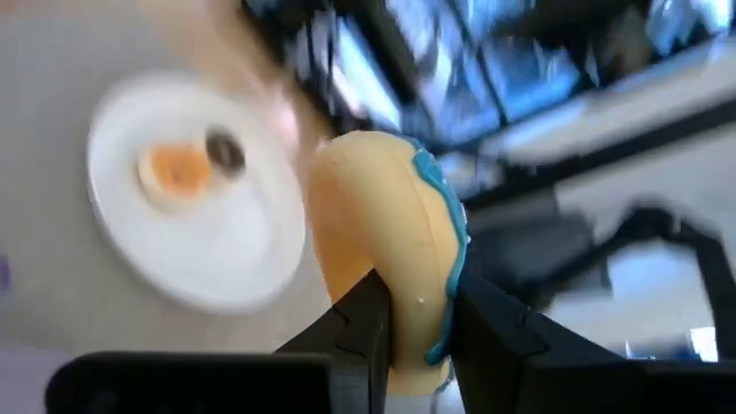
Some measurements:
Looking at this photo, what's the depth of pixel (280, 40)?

49.4 centimetres

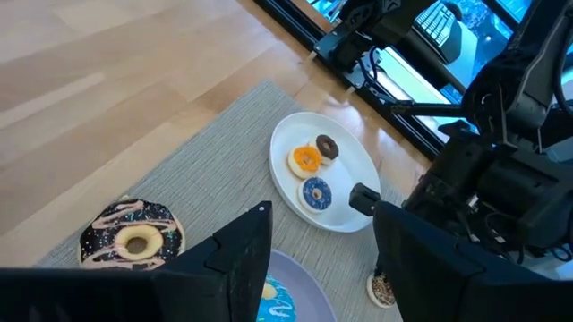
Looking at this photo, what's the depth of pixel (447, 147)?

33.3 centimetres

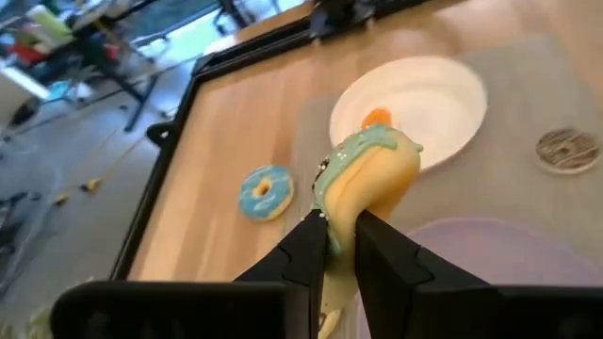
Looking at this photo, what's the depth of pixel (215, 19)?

318.1 centimetres

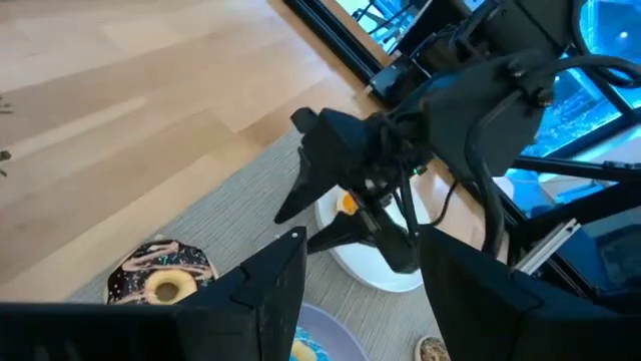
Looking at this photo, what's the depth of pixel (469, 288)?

6.8 centimetres

